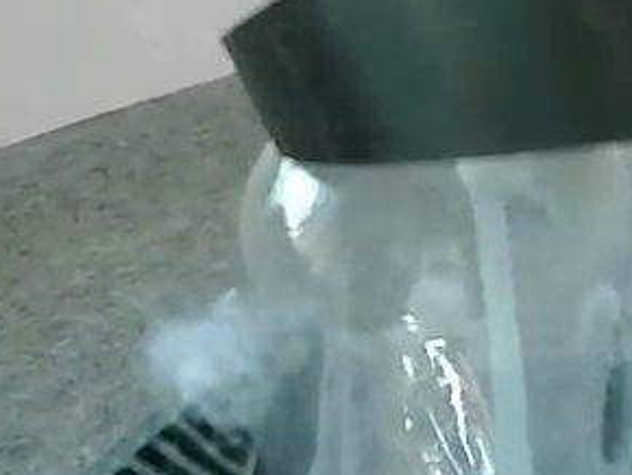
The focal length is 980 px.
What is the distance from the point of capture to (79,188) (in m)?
0.48

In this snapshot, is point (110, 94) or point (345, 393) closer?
point (345, 393)

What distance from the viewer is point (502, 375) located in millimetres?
126

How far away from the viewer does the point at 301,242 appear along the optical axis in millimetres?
134

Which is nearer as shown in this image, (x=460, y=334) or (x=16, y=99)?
(x=460, y=334)

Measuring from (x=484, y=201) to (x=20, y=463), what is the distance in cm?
23.5

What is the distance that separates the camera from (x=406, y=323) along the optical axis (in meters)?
0.13

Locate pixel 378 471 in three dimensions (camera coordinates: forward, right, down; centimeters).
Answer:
(13.1, 0.8, 3.1)

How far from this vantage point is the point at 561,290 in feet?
0.41

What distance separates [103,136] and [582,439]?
439mm

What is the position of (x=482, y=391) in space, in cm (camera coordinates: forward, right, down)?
(12.8, 2.2, 2.0)

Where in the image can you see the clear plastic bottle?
(417, 269)

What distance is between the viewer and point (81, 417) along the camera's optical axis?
333 mm

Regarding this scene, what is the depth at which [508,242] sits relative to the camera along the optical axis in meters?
0.12

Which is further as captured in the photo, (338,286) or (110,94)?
(110,94)

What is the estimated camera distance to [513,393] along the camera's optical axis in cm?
12.6

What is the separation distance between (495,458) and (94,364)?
251mm

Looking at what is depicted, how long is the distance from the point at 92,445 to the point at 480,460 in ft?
0.70
